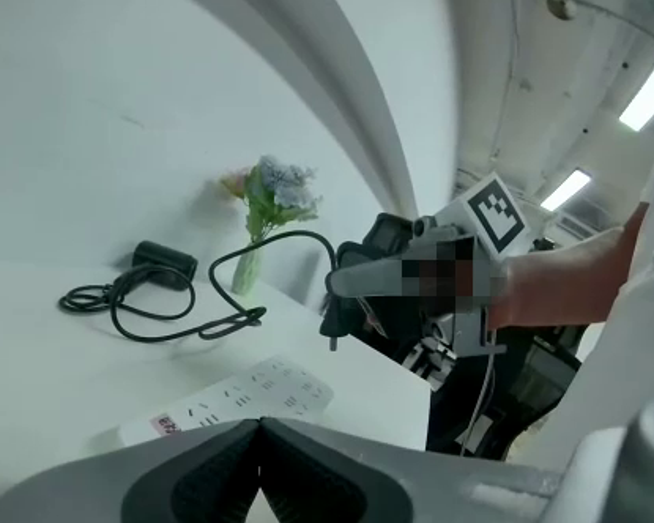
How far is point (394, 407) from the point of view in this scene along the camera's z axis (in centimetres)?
35.7

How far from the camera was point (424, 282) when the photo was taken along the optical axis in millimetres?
209

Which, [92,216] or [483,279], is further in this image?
[92,216]

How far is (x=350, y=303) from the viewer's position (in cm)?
23.0

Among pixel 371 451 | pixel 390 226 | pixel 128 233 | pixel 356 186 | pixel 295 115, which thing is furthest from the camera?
pixel 356 186

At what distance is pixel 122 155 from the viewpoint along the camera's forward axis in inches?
12.84

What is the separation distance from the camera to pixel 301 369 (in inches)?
11.40

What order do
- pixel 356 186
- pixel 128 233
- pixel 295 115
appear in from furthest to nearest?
pixel 356 186, pixel 295 115, pixel 128 233

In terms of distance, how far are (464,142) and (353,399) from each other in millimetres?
4291

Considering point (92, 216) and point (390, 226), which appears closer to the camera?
point (92, 216)

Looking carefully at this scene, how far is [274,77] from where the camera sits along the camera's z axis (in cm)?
58.0

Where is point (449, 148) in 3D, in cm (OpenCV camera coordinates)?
(150.0, -134.4, 276.6)

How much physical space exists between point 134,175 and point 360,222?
4.022 ft

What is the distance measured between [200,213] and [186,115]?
0.228 metres

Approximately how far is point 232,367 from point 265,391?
80mm

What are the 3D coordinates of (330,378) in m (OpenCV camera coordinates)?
(0.011, 0.186, 0.356)

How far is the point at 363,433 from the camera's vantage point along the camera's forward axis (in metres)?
0.258

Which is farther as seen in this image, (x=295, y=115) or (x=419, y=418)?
(x=295, y=115)

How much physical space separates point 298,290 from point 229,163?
70.0 centimetres

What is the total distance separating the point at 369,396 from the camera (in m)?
0.357

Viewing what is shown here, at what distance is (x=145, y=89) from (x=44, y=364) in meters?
0.490

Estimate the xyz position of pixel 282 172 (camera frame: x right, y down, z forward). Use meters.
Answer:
(-0.082, -0.181, 0.468)

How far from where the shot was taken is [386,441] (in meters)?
0.261
